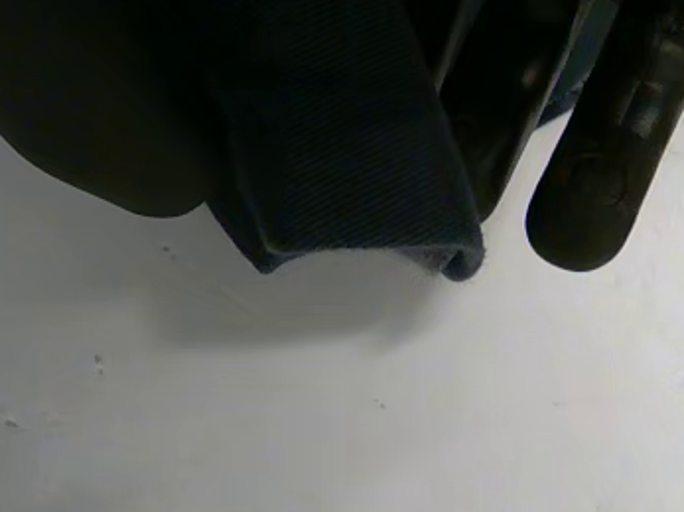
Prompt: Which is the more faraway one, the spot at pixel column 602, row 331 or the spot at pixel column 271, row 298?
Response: spot at pixel column 602, row 331

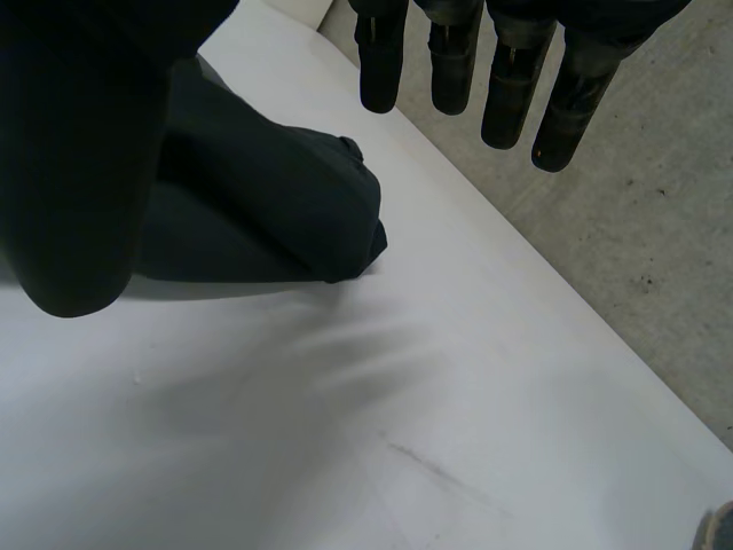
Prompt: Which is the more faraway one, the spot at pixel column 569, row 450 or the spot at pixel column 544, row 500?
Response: spot at pixel column 569, row 450

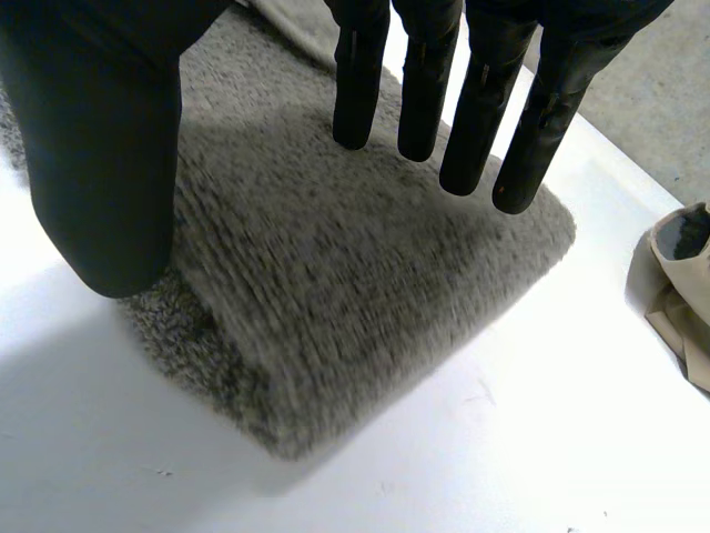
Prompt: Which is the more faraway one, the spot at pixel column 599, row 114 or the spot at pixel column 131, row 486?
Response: spot at pixel column 599, row 114

